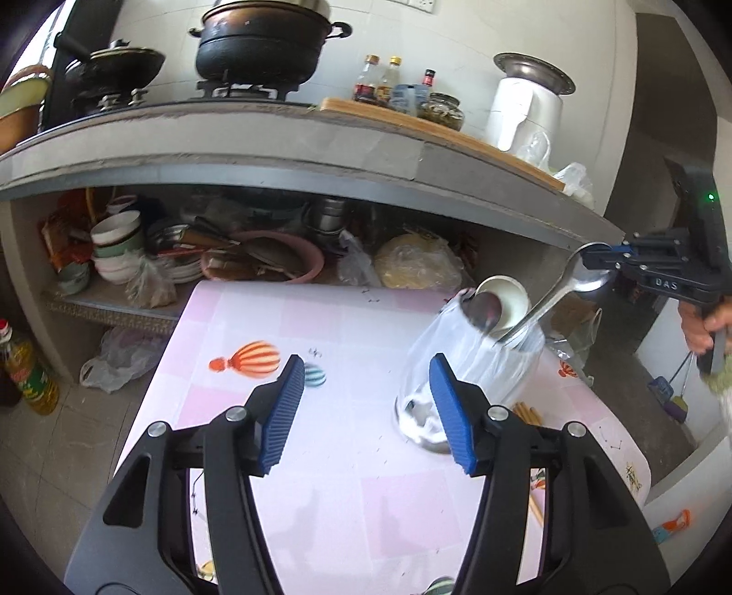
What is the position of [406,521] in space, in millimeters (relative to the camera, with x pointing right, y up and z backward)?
(38, -227, -206)

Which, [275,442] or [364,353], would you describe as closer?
[275,442]

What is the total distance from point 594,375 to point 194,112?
2.150 metres

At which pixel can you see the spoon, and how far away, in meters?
[540,311], 0.226 meters

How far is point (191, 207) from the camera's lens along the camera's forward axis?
0.669 metres

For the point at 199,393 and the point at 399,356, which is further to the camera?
the point at 399,356

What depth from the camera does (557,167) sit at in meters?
0.945

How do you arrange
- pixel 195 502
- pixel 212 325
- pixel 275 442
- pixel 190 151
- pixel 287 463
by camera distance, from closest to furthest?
pixel 275 442
pixel 195 502
pixel 287 463
pixel 190 151
pixel 212 325

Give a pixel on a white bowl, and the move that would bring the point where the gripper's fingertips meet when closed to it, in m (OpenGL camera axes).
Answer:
[503, 297], offset (0.139, 0.028, -0.134)

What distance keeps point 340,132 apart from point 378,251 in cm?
41.3

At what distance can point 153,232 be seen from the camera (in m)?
0.572

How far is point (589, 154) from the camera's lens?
92.1cm

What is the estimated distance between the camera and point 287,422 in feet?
0.297

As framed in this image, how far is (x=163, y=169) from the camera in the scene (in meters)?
0.308

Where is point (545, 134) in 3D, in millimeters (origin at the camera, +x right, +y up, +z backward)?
(401, 353, -469)

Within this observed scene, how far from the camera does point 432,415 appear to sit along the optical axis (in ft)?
0.848

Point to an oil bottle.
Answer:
(27, 370)

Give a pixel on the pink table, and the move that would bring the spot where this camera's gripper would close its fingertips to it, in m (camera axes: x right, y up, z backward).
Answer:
(320,448), offset (-0.051, -0.133, -0.133)

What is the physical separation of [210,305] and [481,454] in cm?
42.5

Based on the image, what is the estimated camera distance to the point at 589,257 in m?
0.203

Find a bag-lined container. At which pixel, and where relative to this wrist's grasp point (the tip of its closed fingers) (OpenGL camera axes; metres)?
[470,362], offset (0.085, -0.024, -0.085)

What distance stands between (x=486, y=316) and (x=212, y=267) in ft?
1.609

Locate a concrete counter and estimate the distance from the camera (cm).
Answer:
(320, 151), 31.0 cm
